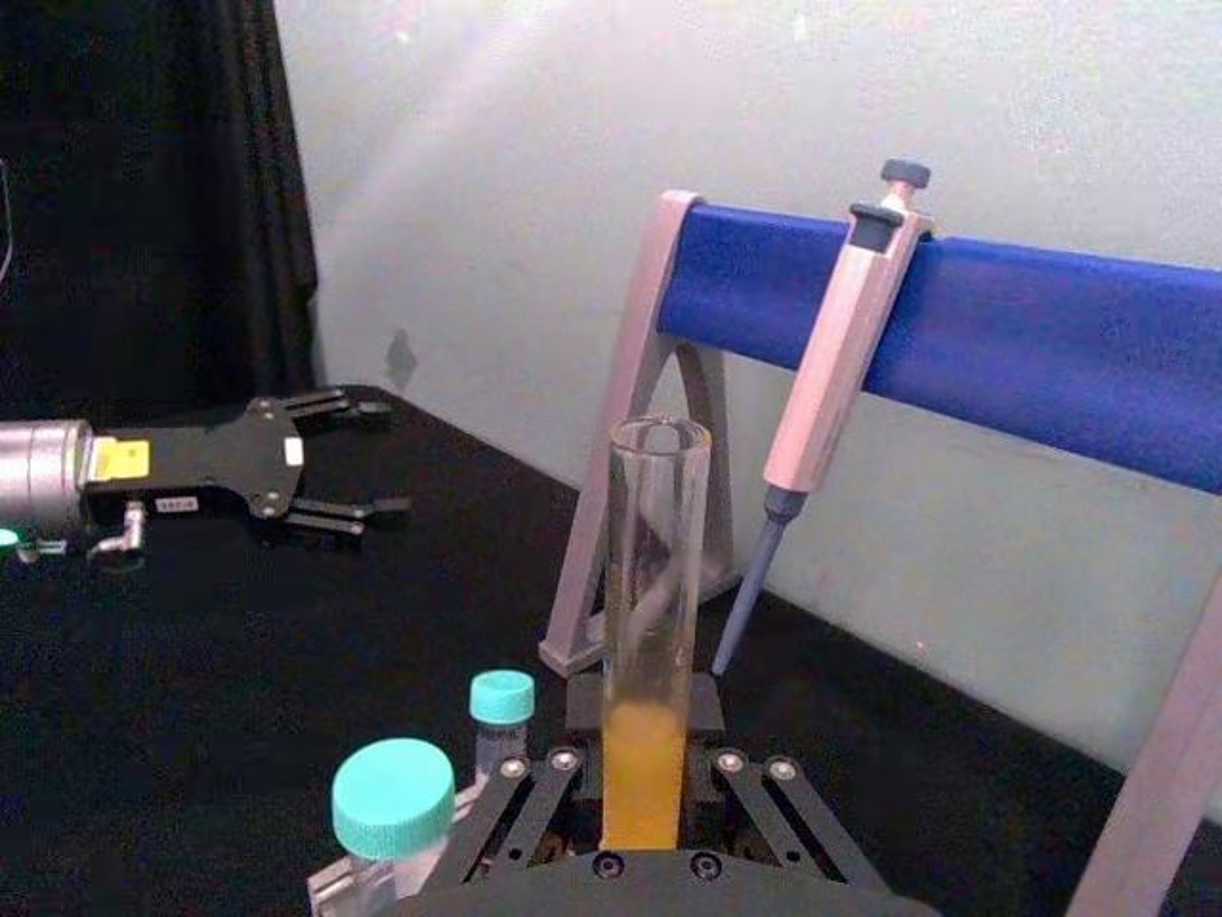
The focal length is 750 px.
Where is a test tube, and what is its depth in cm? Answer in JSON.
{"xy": [676, 469], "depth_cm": 11.2}
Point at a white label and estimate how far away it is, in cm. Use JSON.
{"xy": [167, 505], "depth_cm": 36.3}
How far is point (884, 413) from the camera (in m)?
0.448
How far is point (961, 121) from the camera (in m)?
0.379
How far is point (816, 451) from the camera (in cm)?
30.8
